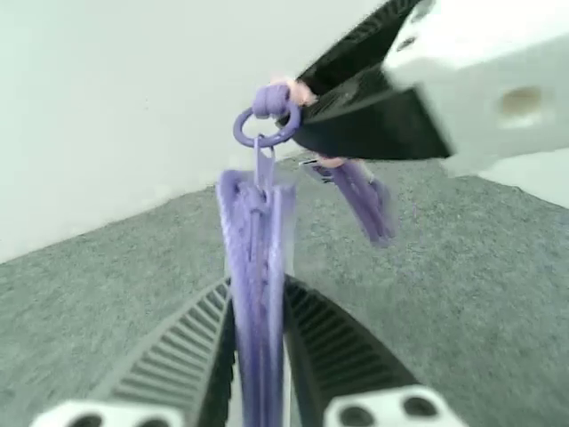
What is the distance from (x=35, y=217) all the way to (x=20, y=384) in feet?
0.634

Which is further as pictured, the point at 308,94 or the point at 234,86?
the point at 234,86

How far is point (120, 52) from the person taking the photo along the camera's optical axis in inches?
17.14

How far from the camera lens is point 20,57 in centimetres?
37.5

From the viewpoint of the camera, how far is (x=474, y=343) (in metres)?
0.359

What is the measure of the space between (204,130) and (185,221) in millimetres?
132

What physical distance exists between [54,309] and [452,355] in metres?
0.362

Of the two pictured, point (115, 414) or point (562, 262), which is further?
point (562, 262)

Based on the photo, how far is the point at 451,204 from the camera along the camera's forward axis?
56.5cm

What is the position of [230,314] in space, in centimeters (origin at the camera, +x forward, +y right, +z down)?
(10.8, -1.4, 2.7)

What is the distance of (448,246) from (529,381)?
179 mm

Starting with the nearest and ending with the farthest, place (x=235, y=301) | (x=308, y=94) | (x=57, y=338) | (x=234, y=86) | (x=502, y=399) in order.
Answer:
(x=235, y=301), (x=308, y=94), (x=502, y=399), (x=57, y=338), (x=234, y=86)

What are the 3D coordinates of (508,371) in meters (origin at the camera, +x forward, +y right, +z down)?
(0.336, 0.188, 0.132)

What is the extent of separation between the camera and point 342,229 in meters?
0.502

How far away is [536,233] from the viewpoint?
20.14 inches

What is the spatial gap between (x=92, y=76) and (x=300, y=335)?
0.422m

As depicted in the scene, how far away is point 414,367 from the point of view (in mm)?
335

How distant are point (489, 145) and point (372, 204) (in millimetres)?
100

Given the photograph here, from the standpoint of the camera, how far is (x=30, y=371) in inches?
12.53

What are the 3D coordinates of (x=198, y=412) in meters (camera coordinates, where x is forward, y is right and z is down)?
(0.073, -0.015, 0.036)

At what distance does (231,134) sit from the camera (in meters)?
0.583

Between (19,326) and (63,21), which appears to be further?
(63,21)

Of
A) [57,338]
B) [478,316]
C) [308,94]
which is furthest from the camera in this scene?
[478,316]
